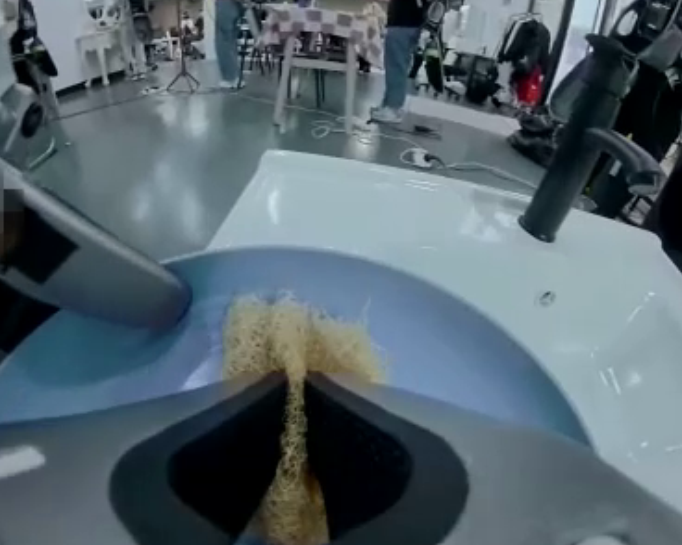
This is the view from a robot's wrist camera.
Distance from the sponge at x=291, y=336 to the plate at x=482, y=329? 0.09 m
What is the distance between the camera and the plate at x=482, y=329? 0.13 m
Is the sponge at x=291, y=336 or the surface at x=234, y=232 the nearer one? The sponge at x=291, y=336
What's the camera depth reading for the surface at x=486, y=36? 3.27 m
